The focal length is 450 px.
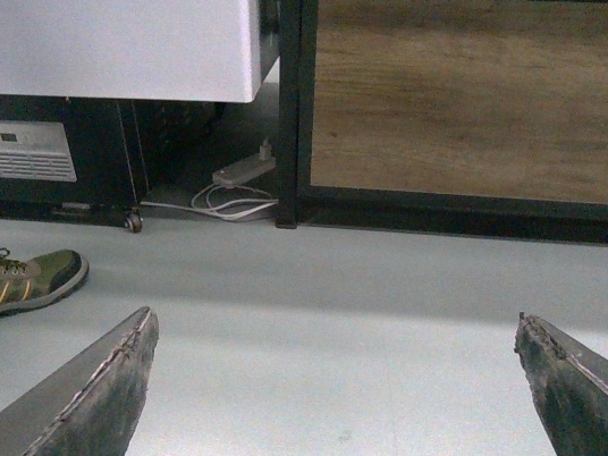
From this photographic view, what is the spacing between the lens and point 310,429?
642 mm

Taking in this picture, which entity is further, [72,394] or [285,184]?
[285,184]

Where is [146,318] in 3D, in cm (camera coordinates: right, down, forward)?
(-3.3, 1.9, 9.4)

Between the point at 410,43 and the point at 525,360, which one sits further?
the point at 410,43

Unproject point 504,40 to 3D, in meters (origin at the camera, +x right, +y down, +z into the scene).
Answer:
(0.366, -0.343, 0.828)

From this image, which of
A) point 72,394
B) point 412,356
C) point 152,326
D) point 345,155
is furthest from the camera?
point 345,155

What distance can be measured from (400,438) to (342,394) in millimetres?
107

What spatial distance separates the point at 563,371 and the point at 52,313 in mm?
885

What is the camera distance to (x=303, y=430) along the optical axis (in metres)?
0.640

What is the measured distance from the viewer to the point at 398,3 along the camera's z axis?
2.661 feet

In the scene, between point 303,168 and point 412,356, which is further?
point 303,168

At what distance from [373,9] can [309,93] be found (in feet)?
0.632

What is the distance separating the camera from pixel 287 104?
0.927 meters

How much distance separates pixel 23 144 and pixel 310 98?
0.647 metres

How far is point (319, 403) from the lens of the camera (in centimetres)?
68.0

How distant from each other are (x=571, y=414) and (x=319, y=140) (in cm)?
90.4

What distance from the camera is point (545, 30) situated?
2.693 ft

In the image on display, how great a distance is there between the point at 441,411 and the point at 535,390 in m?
0.642

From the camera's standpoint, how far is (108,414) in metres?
0.078

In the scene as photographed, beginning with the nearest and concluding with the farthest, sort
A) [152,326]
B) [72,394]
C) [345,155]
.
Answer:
1. [72,394]
2. [152,326]
3. [345,155]

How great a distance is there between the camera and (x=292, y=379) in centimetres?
71.4

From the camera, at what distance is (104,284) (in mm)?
876

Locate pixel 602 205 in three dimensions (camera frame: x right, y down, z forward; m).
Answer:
(0.655, -0.048, 0.992)
